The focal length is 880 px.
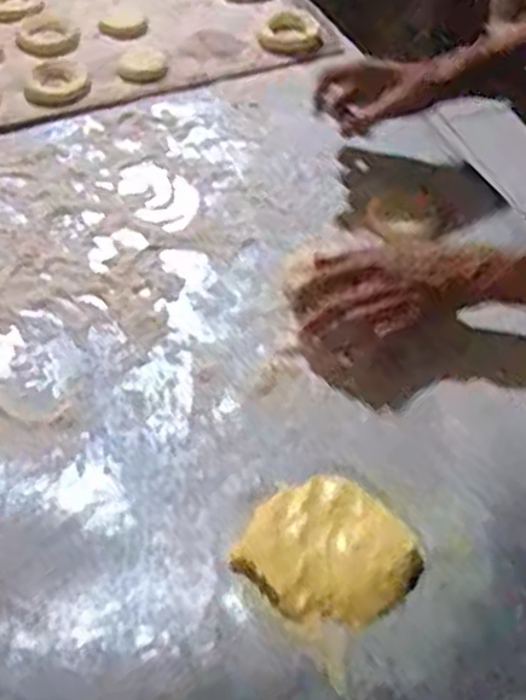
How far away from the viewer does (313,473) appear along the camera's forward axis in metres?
0.668

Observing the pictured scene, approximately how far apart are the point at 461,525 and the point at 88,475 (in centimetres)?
26.2

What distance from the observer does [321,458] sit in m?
0.674

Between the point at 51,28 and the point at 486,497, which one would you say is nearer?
the point at 486,497

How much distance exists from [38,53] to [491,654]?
77.9 cm

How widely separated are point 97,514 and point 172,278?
0.749 feet

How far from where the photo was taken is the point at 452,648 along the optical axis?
0.597m

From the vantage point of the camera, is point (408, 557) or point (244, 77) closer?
point (408, 557)

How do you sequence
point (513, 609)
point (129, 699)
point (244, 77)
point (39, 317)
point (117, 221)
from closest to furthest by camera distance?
1. point (129, 699)
2. point (513, 609)
3. point (39, 317)
4. point (117, 221)
5. point (244, 77)

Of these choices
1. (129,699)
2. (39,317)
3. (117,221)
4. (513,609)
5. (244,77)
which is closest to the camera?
(129,699)

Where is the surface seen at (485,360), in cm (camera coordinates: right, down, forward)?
(17.4, 0.5, 73.4)

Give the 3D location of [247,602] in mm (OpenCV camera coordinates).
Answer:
(-12, 159, 602)

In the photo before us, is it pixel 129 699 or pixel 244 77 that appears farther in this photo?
pixel 244 77

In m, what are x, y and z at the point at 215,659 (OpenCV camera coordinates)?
(-0.031, 0.187, 0.581)

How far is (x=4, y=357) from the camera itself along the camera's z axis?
0.725 meters

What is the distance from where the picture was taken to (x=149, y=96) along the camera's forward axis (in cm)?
96.0

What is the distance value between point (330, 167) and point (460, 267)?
0.213 meters

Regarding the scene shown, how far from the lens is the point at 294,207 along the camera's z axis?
84.8cm

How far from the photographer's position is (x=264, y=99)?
0.954m

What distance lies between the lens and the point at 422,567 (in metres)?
0.625

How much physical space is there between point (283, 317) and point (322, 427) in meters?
0.110

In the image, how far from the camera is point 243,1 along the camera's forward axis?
109.1 cm

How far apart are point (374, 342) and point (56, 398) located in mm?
259
